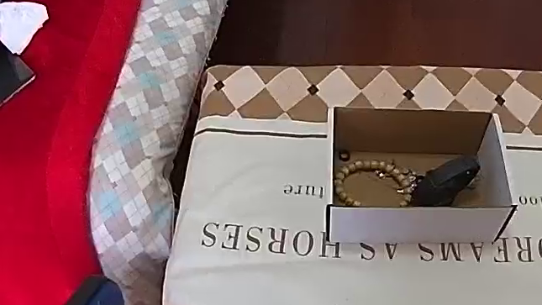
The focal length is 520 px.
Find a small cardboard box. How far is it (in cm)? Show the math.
Location: (420, 139)
Edge pixels: (420, 110), (420, 241)
Size in the image = 241 − 110 = 131 px
Real size ≈ 14.0 cm
Distance = focal length × real size / size in the image = 520 × 14.0 / 131 = 55.6 cm
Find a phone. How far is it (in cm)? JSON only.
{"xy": [0, 76], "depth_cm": 58.2}
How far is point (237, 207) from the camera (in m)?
0.54
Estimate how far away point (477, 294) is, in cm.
47.8
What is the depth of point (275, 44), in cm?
138.5
